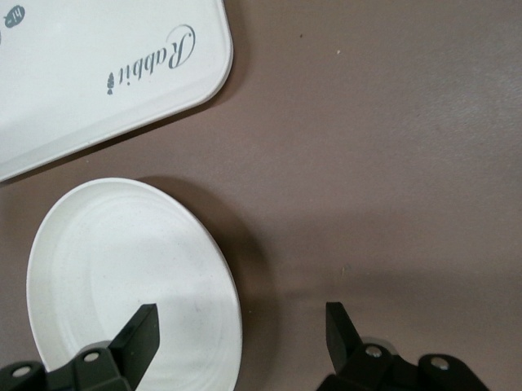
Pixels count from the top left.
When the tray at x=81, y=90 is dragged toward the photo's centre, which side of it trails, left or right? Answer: Left.
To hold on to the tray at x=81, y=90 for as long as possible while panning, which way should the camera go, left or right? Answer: Left.
